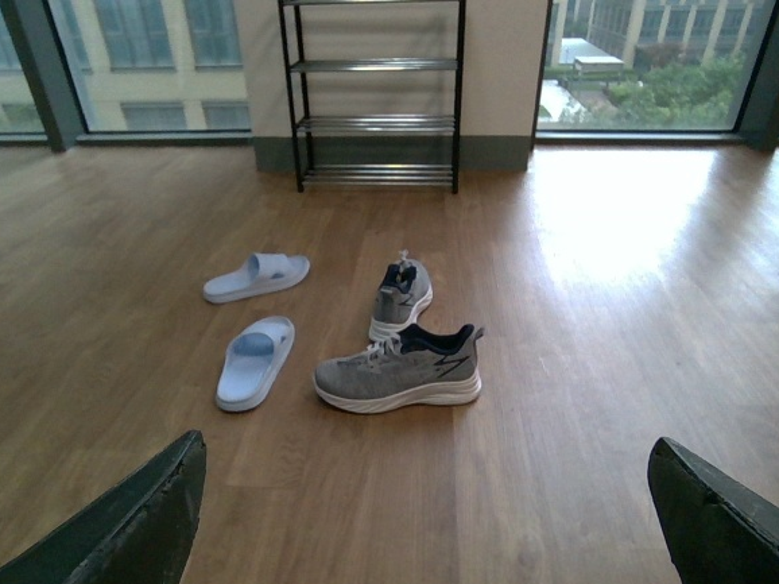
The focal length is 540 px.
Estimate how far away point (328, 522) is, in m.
0.661
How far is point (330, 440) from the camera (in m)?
0.772
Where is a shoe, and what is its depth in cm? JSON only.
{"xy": [418, 367], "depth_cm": 82.0}
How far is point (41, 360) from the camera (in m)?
0.942
